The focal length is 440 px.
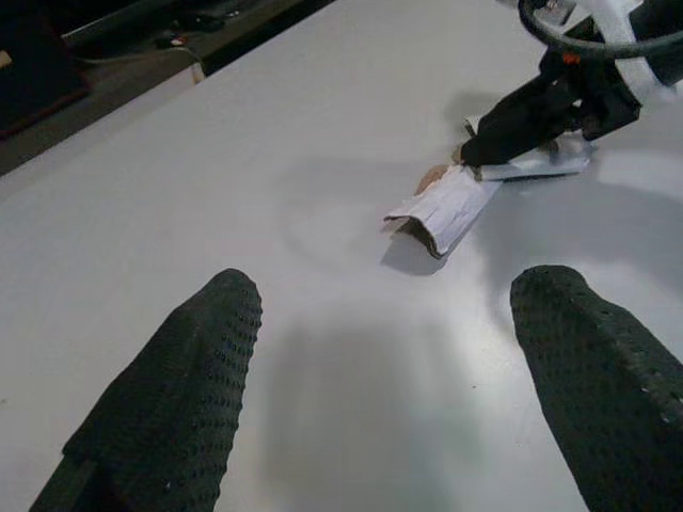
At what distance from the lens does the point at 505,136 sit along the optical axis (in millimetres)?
282

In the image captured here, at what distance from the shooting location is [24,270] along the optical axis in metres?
0.348

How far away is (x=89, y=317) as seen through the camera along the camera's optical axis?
0.298 meters

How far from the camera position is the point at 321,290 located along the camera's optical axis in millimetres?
273

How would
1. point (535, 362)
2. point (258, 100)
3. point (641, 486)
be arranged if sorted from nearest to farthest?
1. point (641, 486)
2. point (535, 362)
3. point (258, 100)

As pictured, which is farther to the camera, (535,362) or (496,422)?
(496,422)

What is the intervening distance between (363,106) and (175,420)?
401 mm

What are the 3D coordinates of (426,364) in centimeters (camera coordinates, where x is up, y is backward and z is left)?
(-5.7, -22.7, -4.4)

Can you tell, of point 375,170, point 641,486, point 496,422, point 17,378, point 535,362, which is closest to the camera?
point 641,486

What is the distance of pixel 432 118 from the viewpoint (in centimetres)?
38.3

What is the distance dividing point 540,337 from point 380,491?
0.442 feet

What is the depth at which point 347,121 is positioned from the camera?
0.408 m

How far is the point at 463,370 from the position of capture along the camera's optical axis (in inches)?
8.69

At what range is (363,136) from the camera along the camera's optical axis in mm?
386

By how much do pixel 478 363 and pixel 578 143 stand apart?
7.23 inches

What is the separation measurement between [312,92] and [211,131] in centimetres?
11.3

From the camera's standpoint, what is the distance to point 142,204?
380 mm

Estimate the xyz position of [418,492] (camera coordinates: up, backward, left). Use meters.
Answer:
(-0.102, -0.186, -0.033)

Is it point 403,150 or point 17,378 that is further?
point 403,150

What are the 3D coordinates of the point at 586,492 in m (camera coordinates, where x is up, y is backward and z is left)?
(-0.040, -0.072, -0.041)

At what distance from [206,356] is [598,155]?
12.89 inches

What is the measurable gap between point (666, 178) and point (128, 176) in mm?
440

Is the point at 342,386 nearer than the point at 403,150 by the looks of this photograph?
Yes
